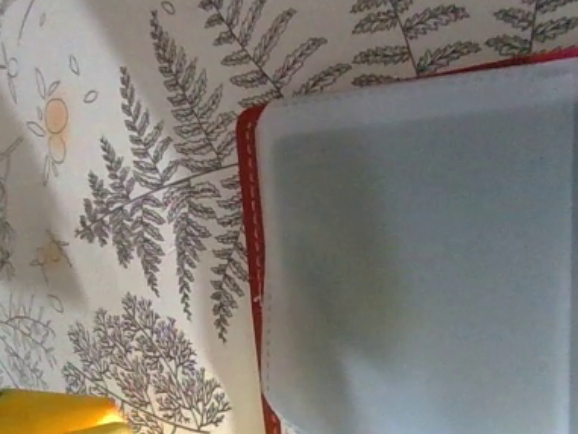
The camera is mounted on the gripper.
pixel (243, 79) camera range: 5 inches
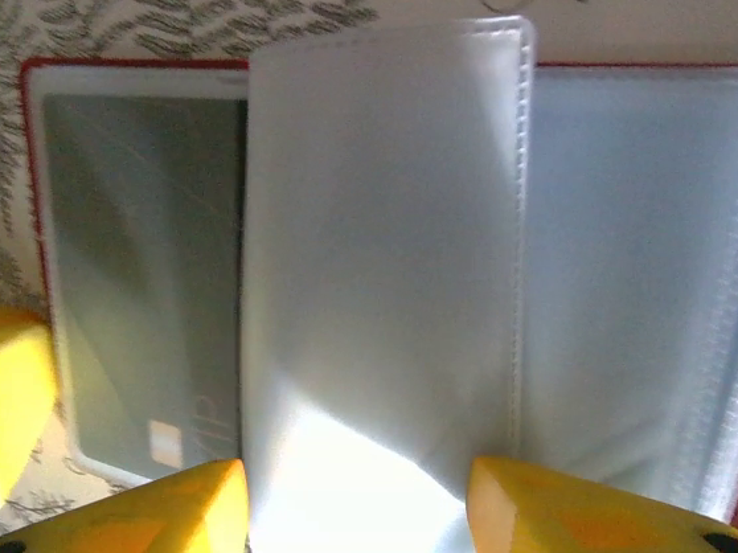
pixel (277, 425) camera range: 4 inches
